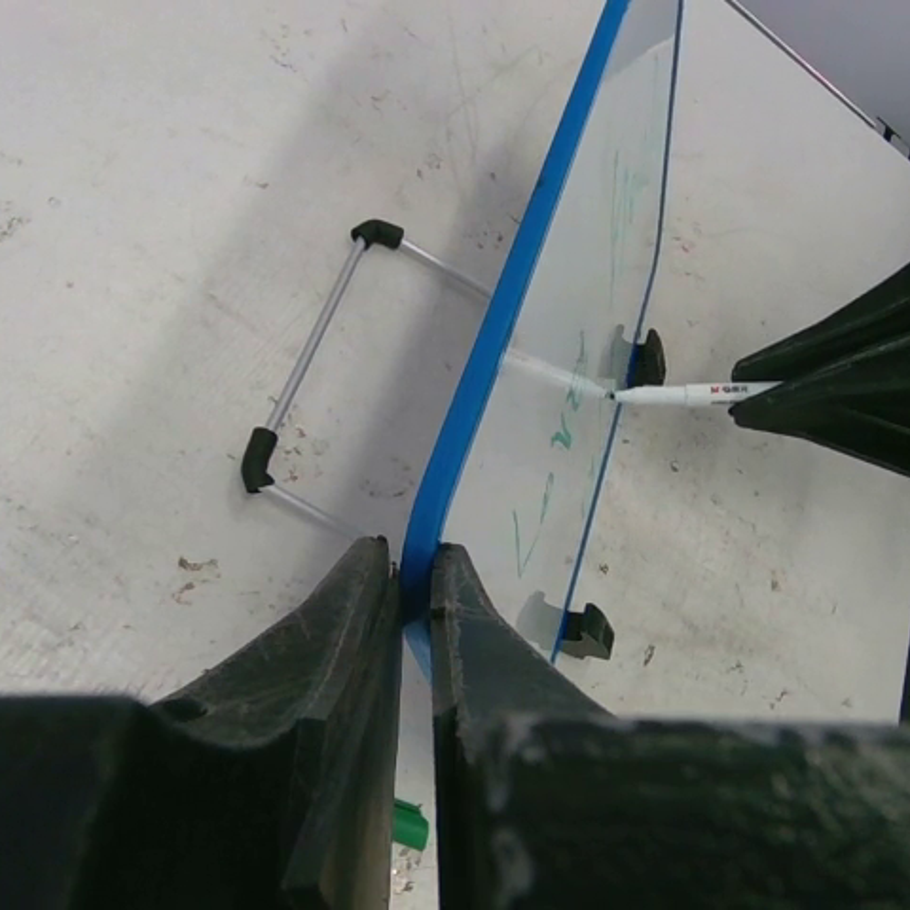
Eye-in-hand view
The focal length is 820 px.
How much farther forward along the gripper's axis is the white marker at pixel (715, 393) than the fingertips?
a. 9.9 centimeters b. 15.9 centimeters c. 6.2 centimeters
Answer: b
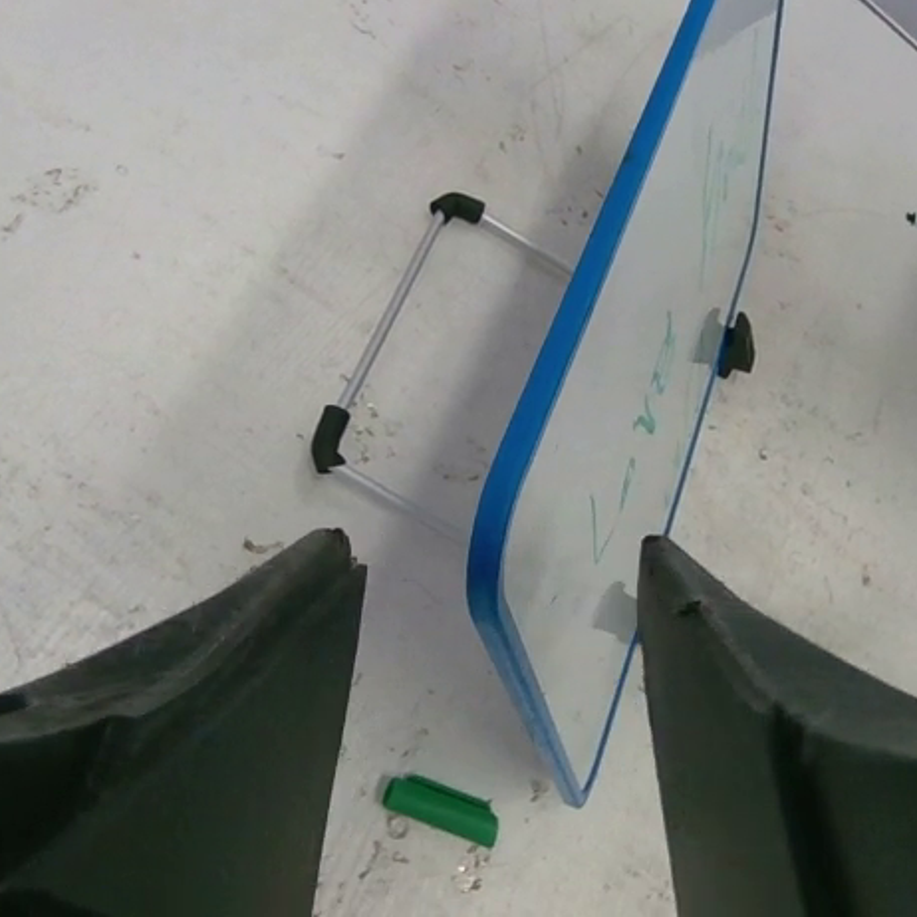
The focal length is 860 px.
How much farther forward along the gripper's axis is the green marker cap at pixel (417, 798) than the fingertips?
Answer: 1.3 centimeters
